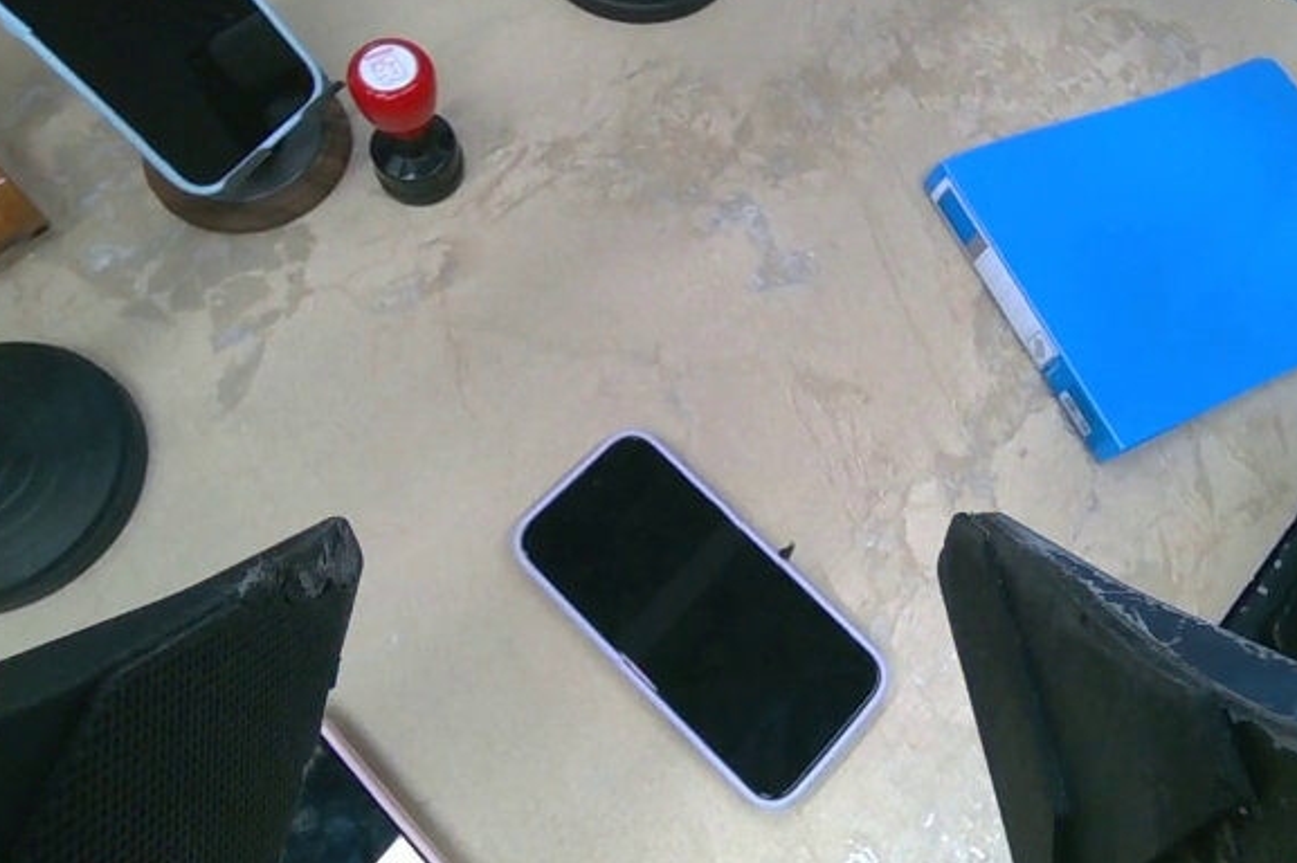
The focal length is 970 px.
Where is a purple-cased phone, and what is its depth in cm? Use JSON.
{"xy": [697, 616], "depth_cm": 38.3}
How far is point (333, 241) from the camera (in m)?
0.442
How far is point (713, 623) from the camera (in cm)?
38.3
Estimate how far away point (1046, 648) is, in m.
0.117
